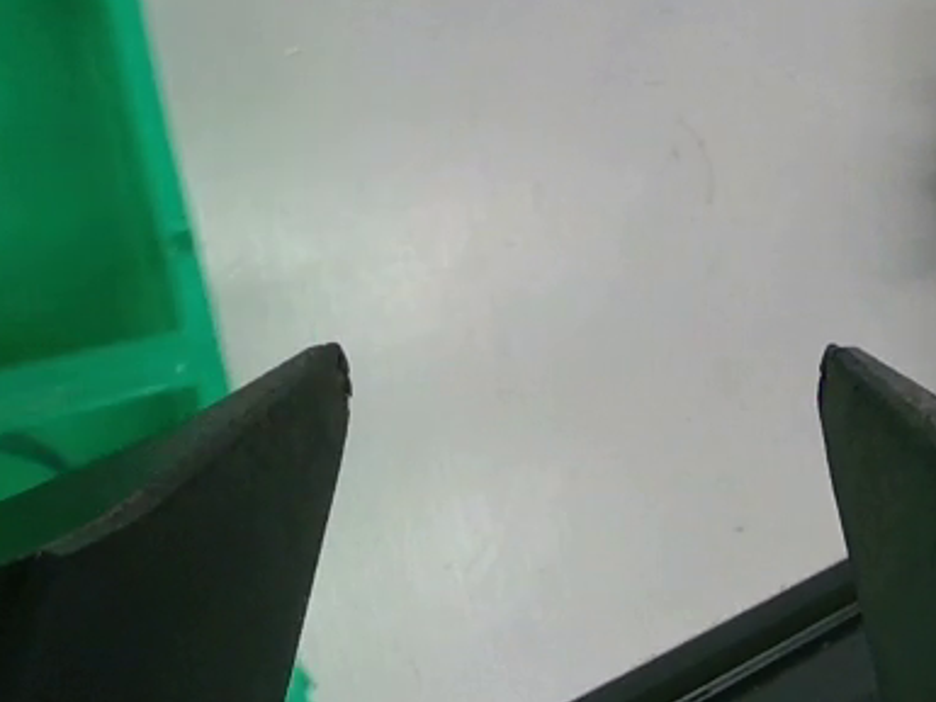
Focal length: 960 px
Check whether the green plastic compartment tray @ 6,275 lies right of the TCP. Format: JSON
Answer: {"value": false}
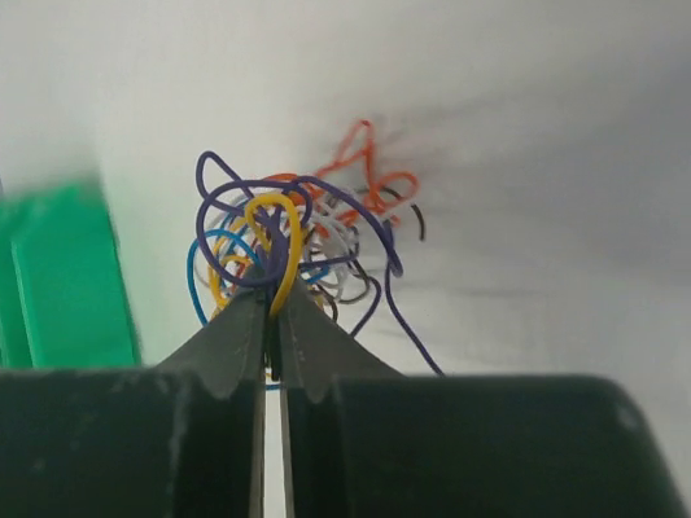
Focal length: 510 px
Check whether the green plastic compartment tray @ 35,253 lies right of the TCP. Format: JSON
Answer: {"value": false}
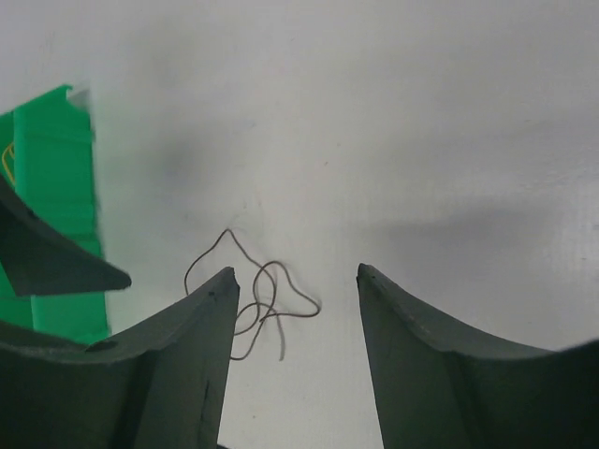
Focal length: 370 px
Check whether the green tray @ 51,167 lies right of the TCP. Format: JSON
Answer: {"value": false}
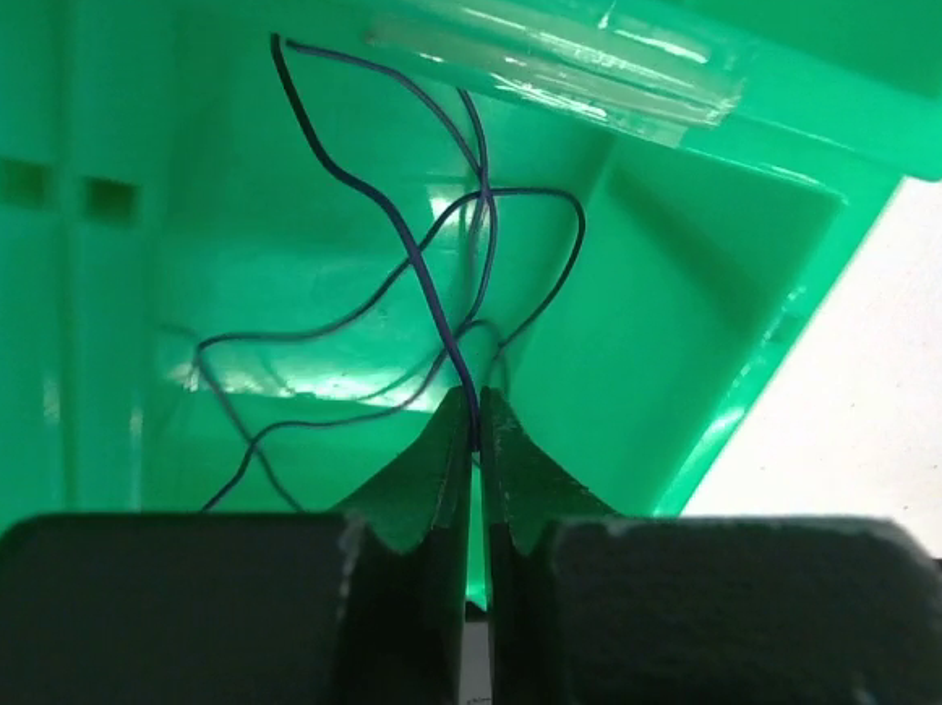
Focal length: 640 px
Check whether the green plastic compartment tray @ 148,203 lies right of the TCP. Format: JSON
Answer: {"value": false}
